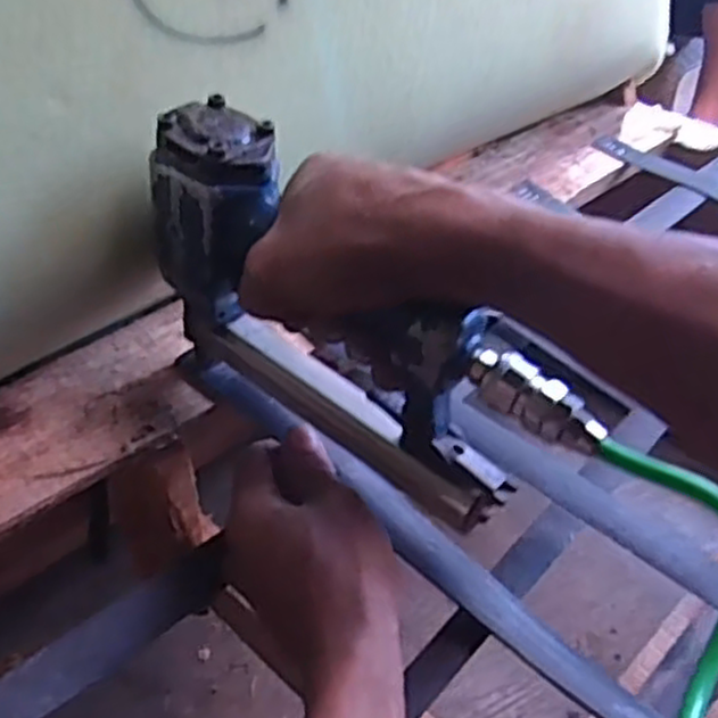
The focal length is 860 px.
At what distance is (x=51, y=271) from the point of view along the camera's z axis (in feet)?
1.31

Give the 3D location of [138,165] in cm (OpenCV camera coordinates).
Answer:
(-10.4, -9.1, 40.6)

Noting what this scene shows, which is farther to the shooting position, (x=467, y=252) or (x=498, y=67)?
(x=498, y=67)

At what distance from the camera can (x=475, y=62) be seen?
1.838ft

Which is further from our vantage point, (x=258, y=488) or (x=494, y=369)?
(x=258, y=488)

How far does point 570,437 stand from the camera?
0.33m

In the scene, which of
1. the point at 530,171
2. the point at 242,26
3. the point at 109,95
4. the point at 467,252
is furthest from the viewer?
the point at 530,171

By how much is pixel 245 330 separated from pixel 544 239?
0.20 meters

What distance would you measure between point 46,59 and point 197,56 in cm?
7.7

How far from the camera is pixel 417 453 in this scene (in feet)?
1.29

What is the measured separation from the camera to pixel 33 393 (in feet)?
1.50

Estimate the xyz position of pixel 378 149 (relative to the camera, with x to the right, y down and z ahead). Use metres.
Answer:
(0.012, -0.127, 0.521)

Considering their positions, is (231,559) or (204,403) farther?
(204,403)

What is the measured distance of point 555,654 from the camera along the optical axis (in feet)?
1.28

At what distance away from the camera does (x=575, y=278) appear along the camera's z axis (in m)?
0.27

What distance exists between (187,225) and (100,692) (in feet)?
1.36

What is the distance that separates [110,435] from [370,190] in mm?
203

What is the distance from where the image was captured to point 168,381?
47.1 centimetres

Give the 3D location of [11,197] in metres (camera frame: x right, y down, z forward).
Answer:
(-0.150, -0.070, 0.373)

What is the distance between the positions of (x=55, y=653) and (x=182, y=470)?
0.13 metres

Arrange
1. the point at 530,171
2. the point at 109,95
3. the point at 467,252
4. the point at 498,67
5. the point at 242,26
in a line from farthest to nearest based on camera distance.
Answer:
the point at 530,171
the point at 498,67
the point at 242,26
the point at 109,95
the point at 467,252

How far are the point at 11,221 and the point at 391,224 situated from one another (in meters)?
0.18

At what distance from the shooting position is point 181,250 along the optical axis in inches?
16.12
